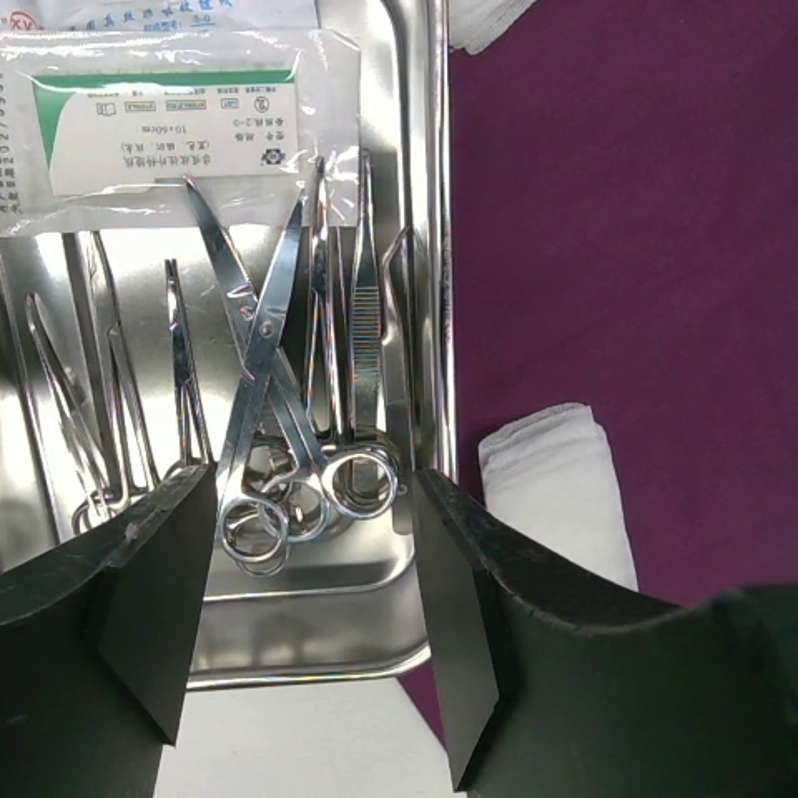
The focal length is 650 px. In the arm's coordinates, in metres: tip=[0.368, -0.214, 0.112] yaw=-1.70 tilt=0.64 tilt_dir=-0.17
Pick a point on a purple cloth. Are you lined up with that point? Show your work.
Purple cloth: pixel (659, 157)
Going straight down, the gripper lands at: (313, 390)
Gap right in the picture ≈ 0.119 m
Gap up in the picture ≈ 0.081 m
Picture right, in the arm's axes = (cos(yaw), sin(yaw)) = (cos(-1.70), sin(-1.70)) = (-0.129, -0.992)
Picture up, in the arm's axes = (-sin(yaw), cos(yaw)) = (0.992, -0.129)
Move = gap right × picture right + gap up × picture up = 0.119 × (-0.129, -0.992) + 0.081 × (0.992, -0.129) = (0.065, -0.128) m
Goal = tip + move = (0.368, -0.214) + (0.065, -0.128) = (0.433, -0.342) m
Distance to move = √(0.065² + (-0.128)²) = 0.144 m
Lined up (within 0.02 m)? 0.144 ≥ 0.02, so no
